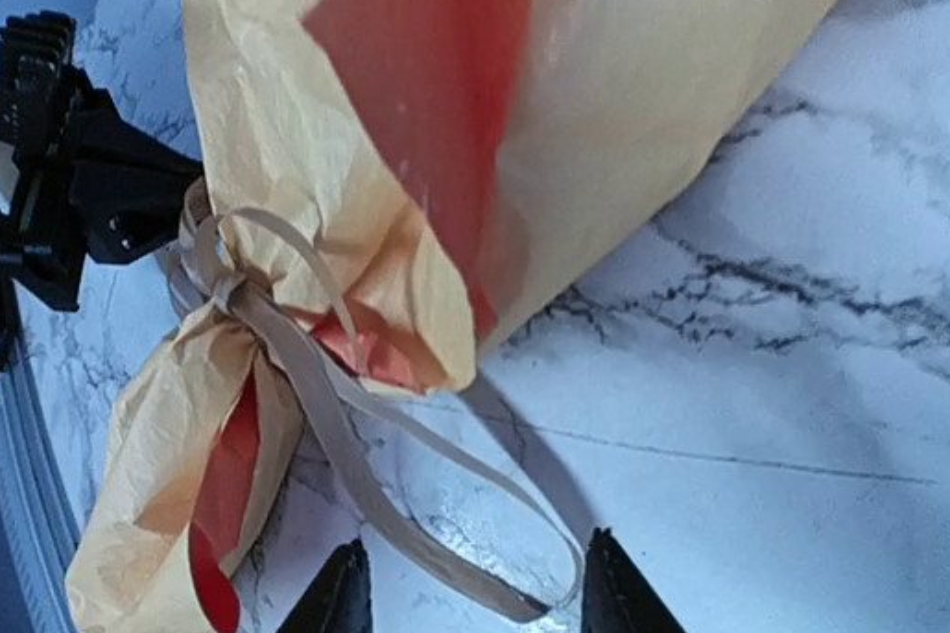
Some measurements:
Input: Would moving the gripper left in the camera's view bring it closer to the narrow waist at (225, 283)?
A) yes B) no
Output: A) yes
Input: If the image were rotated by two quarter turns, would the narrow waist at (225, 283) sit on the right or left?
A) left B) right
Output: B) right
